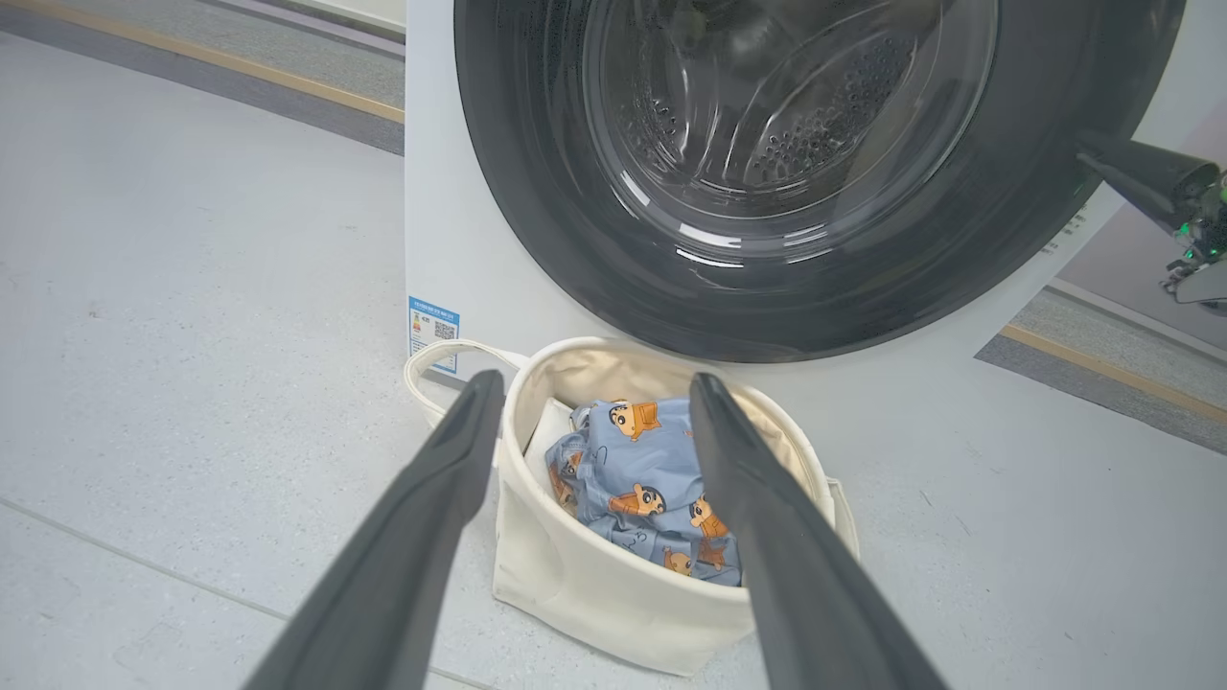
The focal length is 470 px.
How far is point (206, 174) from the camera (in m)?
0.937
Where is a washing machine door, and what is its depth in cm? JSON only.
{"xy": [538, 193], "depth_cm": 41.8}
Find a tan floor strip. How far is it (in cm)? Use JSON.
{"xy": [1113, 368], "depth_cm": 108.6}
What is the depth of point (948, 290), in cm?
39.1
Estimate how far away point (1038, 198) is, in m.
0.336
